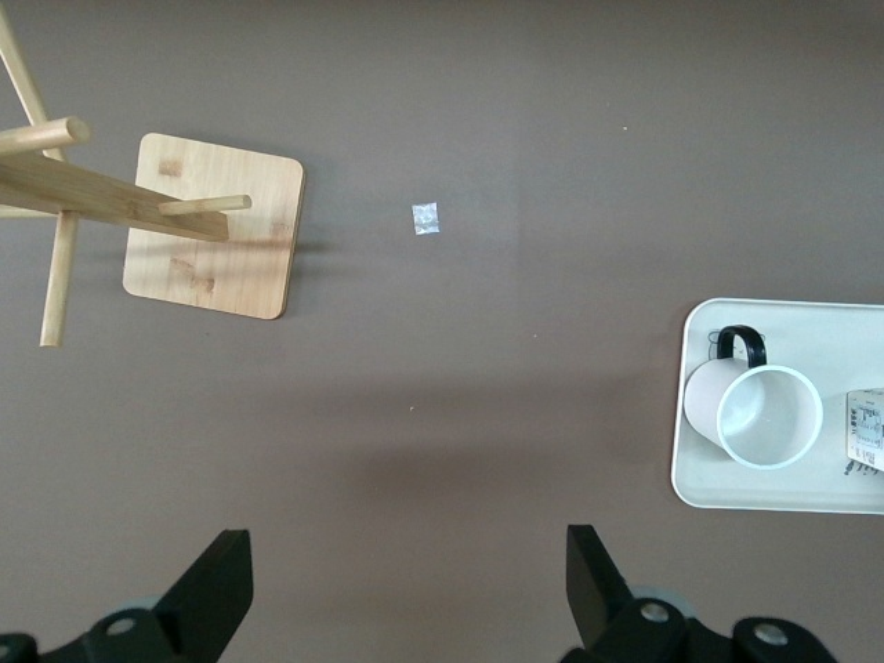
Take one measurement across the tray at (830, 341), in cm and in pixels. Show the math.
True span ≈ 22.1 cm
Edge pixels: (776, 508), (784, 301)
Span in the image = √((784 − 776)² + (508 − 301)²) = 207 px
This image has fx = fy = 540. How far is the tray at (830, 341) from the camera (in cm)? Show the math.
Depth = focal length × true span ÷ span in the image = 540 × 22.1 ÷ 207 = 57.7 cm
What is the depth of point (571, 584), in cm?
14.5
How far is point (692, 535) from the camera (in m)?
0.571
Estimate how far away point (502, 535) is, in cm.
56.9
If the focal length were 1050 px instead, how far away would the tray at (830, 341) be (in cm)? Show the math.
Depth = focal length × true span ÷ span in the image = 1050 × 22.1 ÷ 207 = 112.1 cm
